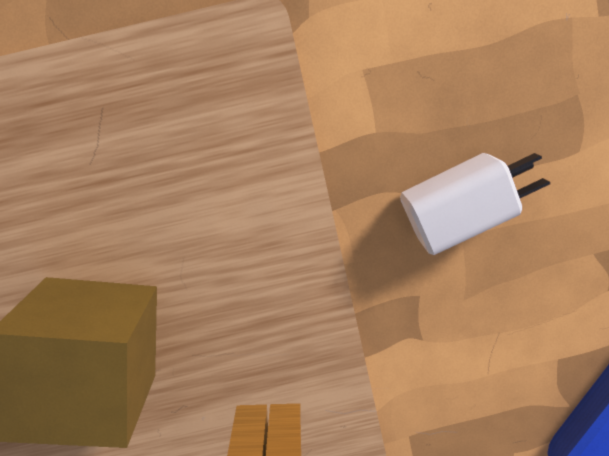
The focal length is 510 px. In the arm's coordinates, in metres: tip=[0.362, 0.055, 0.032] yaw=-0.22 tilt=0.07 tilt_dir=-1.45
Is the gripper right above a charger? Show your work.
Charger: pixel (467, 200)
Spot straight below the gripper: (274, 284)
Offset right in the picture ~ 0.084 m
Offset up in the picture ~ 0.050 m
Picture right, in the arm's axes = (cos(yaw), sin(yaw)) = (cos(-0.22), sin(-0.22)) = (0.976, -0.218)
Picture up, in the arm's axes = (-sin(yaw), cos(yaw)) = (0.218, 0.976)
Move = offset right * picture right + offset up * picture up = 0.084 * (0.976, -0.218) + 0.050 * (0.218, 0.976) = (0.093, 0.030) m
New position = tip + move = (0.362, 0.055) + (0.093, 0.030) = (0.455, 0.085) m
Length of the move = sqrt(0.093**2 + 0.030**2) = 0.098 m
Lined up (within 0.02 m)? 0.098 >= 0.02, so no
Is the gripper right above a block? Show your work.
Block: pixel (77, 363)
Spot straight below the gripper: (274, 284)
Offset right in the picture ~ -0.078 m
Offset up in the picture ~ -0.007 m
Picture right, in the arm's axes = (cos(yaw), sin(yaw)) = (cos(-0.22), sin(-0.22)) = (0.976, -0.218)
Picture up, in the arm's axes = (-sin(yaw), cos(yaw)) = (0.218, 0.976)
Move = offset right * picture right + offset up * picture up = -0.078 * (0.976, -0.218) + (-0.007) * (0.218, 0.976) = (-0.078, 0.010) m
New position = tip + move = (0.362, 0.055) + (-0.078, 0.010) = (0.284, 0.065) m
Length of the move = sqrt((-0.078)**2 + 0.010**2) = 0.079 m
Lined up (within 0.02 m)? 0.079 >= 0.02, so no
